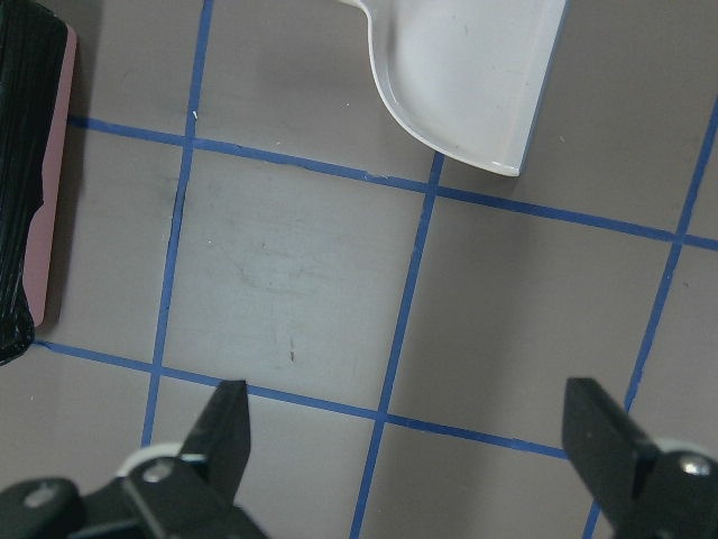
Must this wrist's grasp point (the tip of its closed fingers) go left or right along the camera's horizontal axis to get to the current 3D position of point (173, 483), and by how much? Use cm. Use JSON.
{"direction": "left", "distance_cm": 4.6}

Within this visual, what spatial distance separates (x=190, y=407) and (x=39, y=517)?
0.499 meters

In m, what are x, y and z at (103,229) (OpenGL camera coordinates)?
(-0.266, 0.038, -0.527)

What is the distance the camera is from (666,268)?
501 mm

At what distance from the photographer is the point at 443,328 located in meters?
0.523

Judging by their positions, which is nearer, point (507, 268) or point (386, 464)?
point (507, 268)

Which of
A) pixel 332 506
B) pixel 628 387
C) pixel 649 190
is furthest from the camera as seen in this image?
pixel 332 506

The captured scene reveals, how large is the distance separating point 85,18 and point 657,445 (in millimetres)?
575

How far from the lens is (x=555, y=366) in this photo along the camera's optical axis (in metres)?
0.522

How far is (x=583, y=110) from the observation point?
0.482 meters

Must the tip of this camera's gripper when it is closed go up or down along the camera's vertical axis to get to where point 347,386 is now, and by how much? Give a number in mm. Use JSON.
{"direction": "down", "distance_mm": 84}

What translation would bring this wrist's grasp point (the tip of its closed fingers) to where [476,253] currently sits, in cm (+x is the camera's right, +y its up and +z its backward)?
(9.3, 5.2, -35.0)

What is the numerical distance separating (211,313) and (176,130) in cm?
18.3

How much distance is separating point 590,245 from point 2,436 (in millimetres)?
650

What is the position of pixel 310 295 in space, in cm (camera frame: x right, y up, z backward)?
(-5.8, -2.9, -52.6)

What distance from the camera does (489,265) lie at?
0.510 metres

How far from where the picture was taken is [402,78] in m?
0.485

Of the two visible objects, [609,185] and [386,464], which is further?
[386,464]

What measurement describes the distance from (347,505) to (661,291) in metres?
0.387

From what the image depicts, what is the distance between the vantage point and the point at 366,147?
19.66 inches

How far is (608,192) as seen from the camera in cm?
49.2

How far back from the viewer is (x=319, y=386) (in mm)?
541

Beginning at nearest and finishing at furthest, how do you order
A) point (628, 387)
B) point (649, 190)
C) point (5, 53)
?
point (5, 53), point (649, 190), point (628, 387)

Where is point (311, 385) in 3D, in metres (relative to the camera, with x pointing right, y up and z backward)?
(-0.058, -0.122, -0.541)

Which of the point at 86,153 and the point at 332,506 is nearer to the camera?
the point at 86,153

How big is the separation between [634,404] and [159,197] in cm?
51.6

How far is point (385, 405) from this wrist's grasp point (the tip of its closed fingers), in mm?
395
